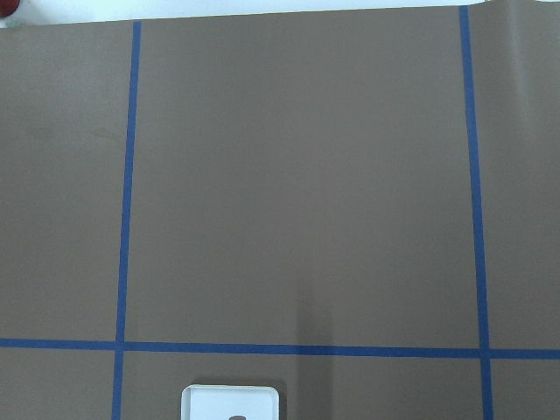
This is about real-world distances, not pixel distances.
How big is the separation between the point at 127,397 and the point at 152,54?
1.339ft

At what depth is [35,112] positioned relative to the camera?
511mm

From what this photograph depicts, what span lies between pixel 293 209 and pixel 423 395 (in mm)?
241

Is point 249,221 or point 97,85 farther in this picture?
point 97,85

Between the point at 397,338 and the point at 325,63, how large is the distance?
0.33m

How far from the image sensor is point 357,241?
45.6cm

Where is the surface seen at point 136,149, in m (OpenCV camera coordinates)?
(-0.175, -0.077, 0.493)

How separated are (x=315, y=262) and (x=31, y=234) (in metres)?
0.34

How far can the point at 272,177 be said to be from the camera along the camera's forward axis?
0.47 metres

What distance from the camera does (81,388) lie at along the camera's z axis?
1.510 ft

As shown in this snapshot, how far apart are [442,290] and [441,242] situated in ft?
0.17

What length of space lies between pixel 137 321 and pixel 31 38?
39.0 cm

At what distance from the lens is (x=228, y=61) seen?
0.50 m

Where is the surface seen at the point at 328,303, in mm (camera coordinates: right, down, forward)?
(53, 100, 450)

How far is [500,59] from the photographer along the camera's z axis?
1.539 feet

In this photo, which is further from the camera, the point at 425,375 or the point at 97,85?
the point at 97,85

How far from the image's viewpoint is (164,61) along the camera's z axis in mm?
505

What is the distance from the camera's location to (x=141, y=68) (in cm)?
50.7

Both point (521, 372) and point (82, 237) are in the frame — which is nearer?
point (521, 372)

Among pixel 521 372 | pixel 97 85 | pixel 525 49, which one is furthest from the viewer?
pixel 97 85

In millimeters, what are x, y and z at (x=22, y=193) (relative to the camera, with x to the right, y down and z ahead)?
(-317, -23, 498)

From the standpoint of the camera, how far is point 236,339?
45.3 cm

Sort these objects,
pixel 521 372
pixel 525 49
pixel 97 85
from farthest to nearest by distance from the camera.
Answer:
1. pixel 97 85
2. pixel 525 49
3. pixel 521 372
